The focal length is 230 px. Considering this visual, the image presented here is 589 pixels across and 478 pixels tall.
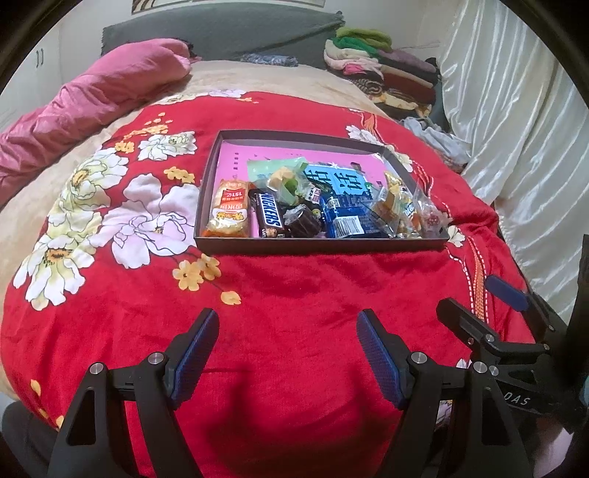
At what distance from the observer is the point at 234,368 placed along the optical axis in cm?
15.3

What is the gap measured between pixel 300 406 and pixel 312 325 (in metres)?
0.071

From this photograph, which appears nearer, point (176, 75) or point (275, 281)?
point (275, 281)

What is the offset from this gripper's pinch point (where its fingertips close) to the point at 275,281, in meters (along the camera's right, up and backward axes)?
(-0.012, 0.008, -0.072)

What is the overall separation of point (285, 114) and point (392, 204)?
0.385 metres

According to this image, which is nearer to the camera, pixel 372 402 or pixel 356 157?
pixel 372 402

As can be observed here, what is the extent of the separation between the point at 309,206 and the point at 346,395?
0.186 meters

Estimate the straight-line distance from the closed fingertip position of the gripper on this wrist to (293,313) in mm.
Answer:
65

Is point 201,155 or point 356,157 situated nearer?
point 201,155

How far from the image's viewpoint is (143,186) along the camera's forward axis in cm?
23.4

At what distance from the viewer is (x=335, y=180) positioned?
314mm

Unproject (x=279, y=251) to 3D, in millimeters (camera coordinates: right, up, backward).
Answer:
(-10, 0, -207)

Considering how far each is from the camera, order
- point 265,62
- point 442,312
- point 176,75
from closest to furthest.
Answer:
point 442,312 → point 176,75 → point 265,62

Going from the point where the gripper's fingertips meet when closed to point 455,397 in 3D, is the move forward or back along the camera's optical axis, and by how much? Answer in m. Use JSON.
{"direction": "back", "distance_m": 0.073}

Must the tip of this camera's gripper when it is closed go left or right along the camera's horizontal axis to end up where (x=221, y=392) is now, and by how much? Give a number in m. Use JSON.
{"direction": "left", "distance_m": 0.051}

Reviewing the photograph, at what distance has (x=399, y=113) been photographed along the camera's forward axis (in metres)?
1.333

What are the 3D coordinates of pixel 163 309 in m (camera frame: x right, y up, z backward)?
(-0.104, -0.047, -0.161)

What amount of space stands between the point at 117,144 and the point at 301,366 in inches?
16.75

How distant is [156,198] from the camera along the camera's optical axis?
24.2 centimetres

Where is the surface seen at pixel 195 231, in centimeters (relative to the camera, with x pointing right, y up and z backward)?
(-8.4, 1.9, -19.0)

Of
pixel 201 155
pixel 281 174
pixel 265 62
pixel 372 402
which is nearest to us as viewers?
pixel 372 402

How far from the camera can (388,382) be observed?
0.227ft

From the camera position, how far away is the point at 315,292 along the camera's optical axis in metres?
0.207

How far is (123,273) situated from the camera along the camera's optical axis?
0.166 metres

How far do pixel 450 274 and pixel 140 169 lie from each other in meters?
0.432

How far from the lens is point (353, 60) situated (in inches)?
45.46

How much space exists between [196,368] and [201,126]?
16.82 inches
